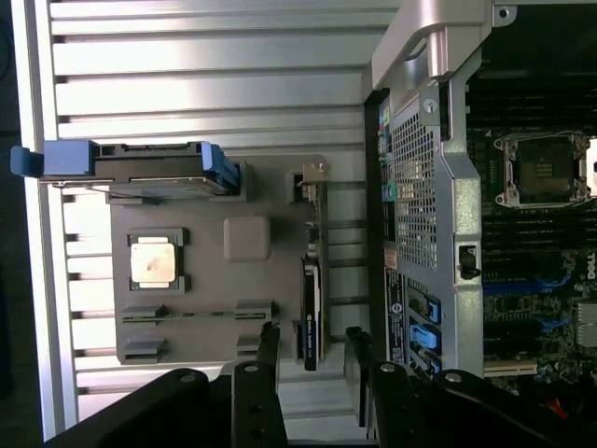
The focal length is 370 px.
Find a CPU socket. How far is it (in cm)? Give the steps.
Location: (544, 163)
Edge pixels: (504, 171), (587, 168)
Span in pixels = √((587 − 504)² + (171 − 168)²) = 83 px
Real span ≈ 8.2 cm
Depth = focal length × real span / span in pixels = 370 × 8.2 / 83 = 36.6 cm
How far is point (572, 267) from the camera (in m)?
0.370
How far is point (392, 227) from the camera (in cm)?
33.5
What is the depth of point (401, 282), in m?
0.366
